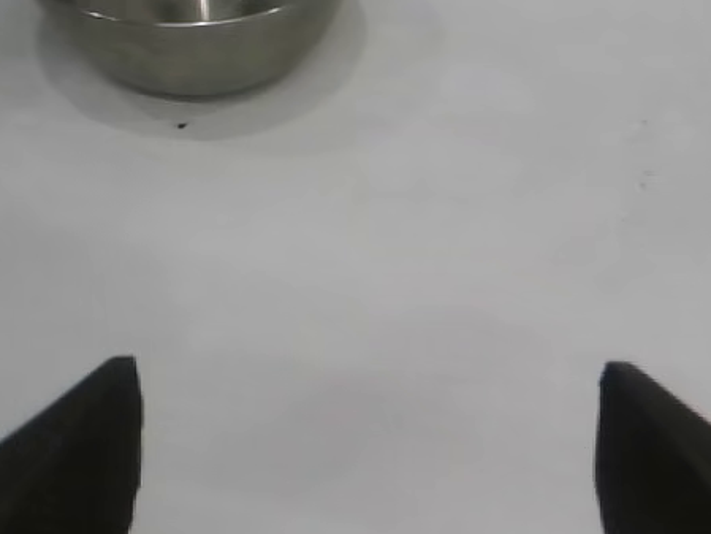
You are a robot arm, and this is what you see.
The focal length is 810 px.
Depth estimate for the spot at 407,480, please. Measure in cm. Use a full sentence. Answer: In camera coordinates, the spot at 407,480 has a depth of 35.1cm.
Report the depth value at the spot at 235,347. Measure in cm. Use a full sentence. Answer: In camera coordinates, the spot at 235,347 has a depth of 38.6cm.
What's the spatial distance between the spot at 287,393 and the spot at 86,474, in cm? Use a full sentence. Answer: The distance from the spot at 287,393 to the spot at 86,474 is 27.2cm.
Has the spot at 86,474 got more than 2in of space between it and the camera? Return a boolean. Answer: true
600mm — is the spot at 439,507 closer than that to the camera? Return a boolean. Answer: true
